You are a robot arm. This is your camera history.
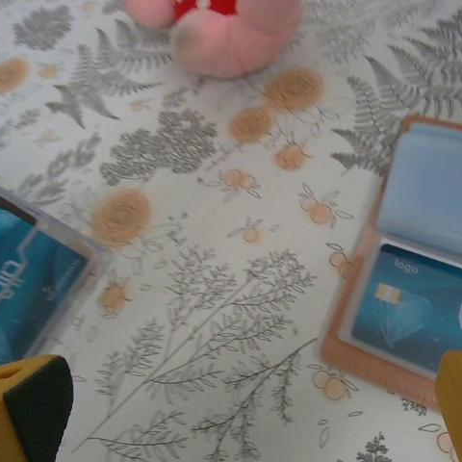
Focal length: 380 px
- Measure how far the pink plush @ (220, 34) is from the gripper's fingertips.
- 20.8 cm.
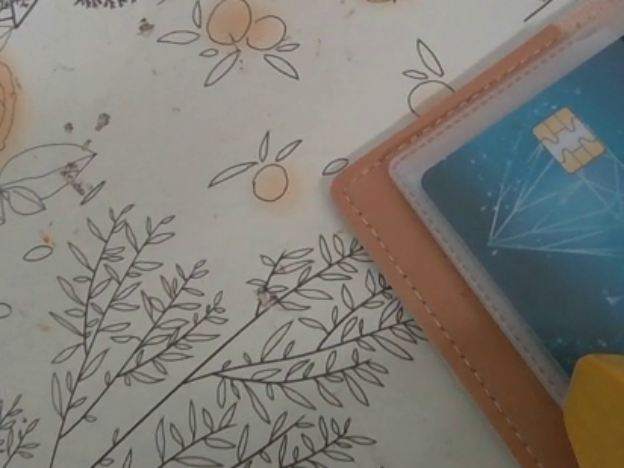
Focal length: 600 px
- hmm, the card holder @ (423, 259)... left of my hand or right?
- Right.
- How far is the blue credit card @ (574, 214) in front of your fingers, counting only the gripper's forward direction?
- 2.5 cm.
